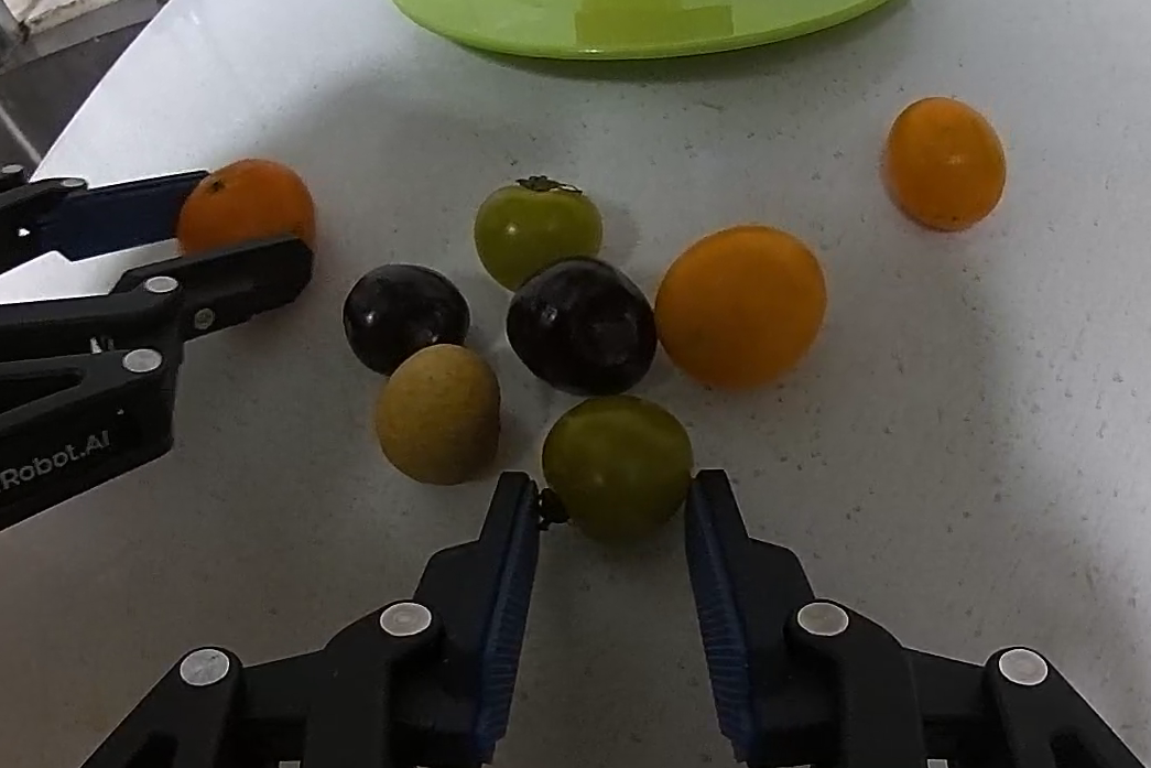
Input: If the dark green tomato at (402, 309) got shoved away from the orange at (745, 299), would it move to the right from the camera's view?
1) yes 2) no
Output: 2
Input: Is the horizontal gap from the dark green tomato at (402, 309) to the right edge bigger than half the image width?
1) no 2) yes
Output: 2
